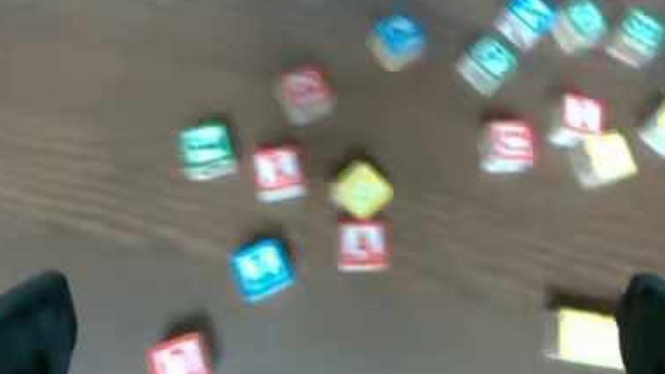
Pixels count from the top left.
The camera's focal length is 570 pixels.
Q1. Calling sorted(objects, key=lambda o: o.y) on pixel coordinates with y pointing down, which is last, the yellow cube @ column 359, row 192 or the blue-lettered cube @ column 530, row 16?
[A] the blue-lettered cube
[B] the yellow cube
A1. B

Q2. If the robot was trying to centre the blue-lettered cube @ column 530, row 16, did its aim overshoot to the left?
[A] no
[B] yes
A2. B

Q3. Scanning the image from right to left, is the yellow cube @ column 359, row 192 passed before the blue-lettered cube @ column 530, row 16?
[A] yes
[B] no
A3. B

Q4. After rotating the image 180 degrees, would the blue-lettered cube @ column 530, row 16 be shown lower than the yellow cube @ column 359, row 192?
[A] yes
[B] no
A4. A

